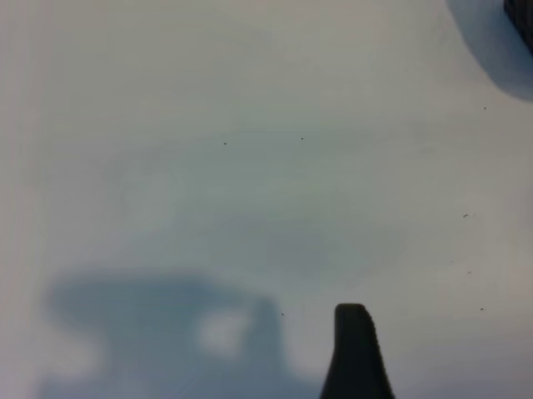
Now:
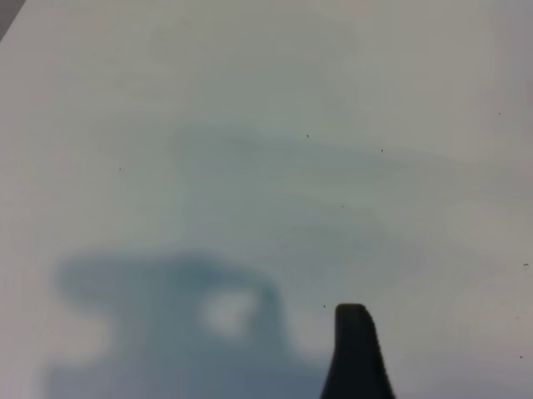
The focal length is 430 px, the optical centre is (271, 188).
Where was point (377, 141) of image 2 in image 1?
[295, 117]
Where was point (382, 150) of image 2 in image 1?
[303, 125]
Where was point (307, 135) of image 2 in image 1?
[225, 132]
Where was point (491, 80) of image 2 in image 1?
[390, 22]
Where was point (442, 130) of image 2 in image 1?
[355, 87]
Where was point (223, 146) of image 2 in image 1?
[143, 169]
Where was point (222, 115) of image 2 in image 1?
[133, 137]
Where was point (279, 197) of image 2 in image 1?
[214, 203]
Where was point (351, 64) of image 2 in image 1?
[248, 46]
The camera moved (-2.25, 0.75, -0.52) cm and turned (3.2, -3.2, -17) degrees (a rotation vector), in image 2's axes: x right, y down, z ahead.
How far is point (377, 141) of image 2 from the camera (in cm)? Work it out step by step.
Match in image 1: (295, 117)
Lens distortion: small
With the camera's turn undone = (295, 117) rotated by (-3.2, 3.2, 17) degrees = (335, 154)
Parallax in x = 335 - 377 = -42 px
Pixels from centre = 335 - 271 = 64 px
Depth = (focal length * move right - pixels from centre * move ahead) / parallax = (430 * (-2.25) - 64 * (-0.52)) / (-42) = (-967.5 - (-33.28)) / (-42) = -934.22 / (-42) = 22.2 cm
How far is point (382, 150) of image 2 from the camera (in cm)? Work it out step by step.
Match in image 1: (303, 125)
Lens distortion: small
With the camera's turn undone = (303, 125) rotated by (-3.2, 3.2, 17) degrees = (340, 164)
Parallax in x = 340 - 382 = -42 px
Pixels from centre = 340 - 271 = 69 px
Depth = (focal length * move right - pixels from centre * move ahead) / parallax = (430 * (-2.25) - 69 * (-0.52)) / (-42) = (-967.5 - (-35.88)) / (-42) = -931.62 / (-42) = 22.2 cm
